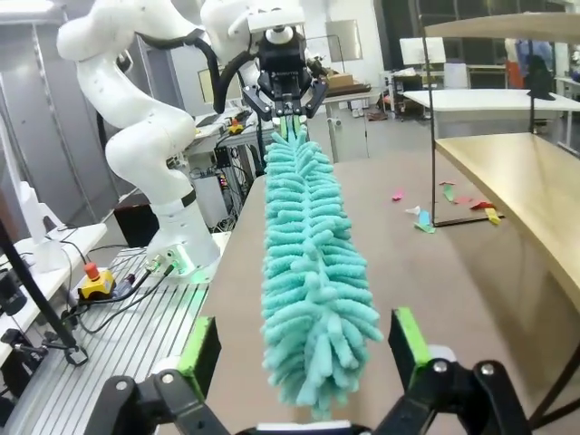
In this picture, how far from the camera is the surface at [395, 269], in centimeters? 48 centimeters.
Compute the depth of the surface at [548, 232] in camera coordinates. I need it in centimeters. 22 centimeters.
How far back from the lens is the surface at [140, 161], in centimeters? 64 centimeters.
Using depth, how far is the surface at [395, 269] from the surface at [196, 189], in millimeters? 2040 millimeters.
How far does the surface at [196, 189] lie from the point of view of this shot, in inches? 91 inches.
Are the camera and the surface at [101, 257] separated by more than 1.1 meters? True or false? True.
